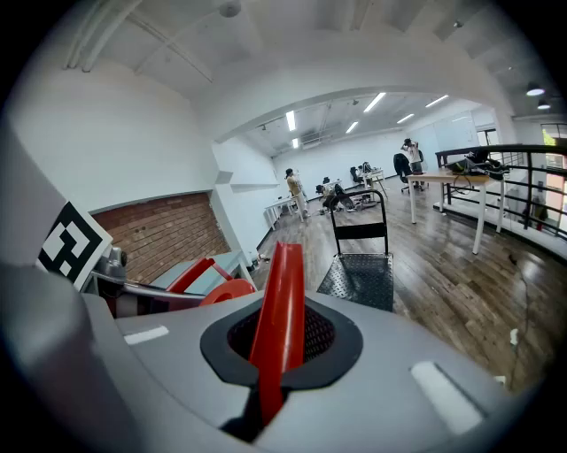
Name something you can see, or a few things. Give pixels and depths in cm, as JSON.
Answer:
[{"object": "cap", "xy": [229, 289], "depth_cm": 11.0}, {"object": "cart", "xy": [360, 275], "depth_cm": 99.4}]

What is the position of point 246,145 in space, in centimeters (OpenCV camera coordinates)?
(-115.9, -233.9, 358.0)

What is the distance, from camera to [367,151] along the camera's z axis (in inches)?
215.78

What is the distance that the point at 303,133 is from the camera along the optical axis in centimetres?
528.9

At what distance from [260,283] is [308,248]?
96.5 cm

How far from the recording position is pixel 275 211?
5.08m

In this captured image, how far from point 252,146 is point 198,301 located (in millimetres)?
4989

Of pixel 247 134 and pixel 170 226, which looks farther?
pixel 247 134

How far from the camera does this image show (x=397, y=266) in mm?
1071

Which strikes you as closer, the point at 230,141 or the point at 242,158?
the point at 230,141

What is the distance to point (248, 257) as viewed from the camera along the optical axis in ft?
6.51

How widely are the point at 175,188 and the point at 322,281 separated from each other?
171.2 cm

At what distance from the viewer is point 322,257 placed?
1.76m

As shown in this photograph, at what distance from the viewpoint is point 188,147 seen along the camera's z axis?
1.36 meters

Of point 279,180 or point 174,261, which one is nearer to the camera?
point 174,261

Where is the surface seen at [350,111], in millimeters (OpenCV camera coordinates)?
(2678, -4584, 4177)

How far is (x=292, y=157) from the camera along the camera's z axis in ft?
20.63

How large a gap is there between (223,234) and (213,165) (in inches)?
40.22
